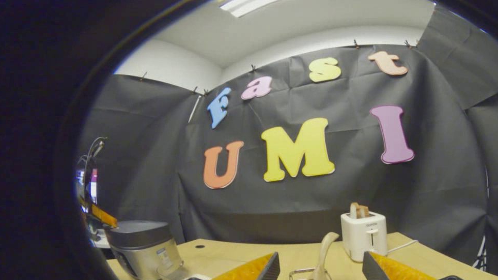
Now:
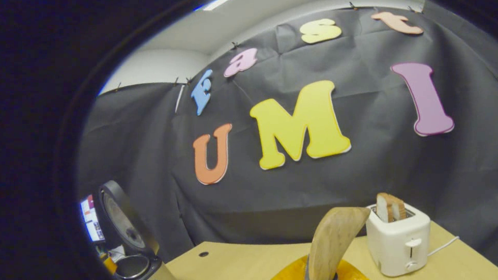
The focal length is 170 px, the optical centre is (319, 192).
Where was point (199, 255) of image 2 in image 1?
[195, 247]
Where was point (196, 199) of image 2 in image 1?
[199, 200]
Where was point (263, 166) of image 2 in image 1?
[266, 179]
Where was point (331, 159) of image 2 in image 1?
[320, 177]
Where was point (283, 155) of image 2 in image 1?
[283, 172]
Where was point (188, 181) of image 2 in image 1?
[194, 184]
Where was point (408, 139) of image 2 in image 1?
[377, 166]
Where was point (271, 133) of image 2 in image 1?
[277, 154]
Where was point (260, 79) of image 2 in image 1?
[272, 108]
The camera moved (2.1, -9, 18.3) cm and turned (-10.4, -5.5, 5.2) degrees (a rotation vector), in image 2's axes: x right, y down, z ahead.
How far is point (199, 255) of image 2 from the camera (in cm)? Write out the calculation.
In image 1: (195, 247)
Lens distortion: too large to triangulate
Estimated depth ~ 61.9 cm
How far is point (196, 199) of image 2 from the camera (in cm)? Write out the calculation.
In image 1: (199, 200)
Lens distortion: too large to triangulate
Estimated depth ~ 78.8 cm
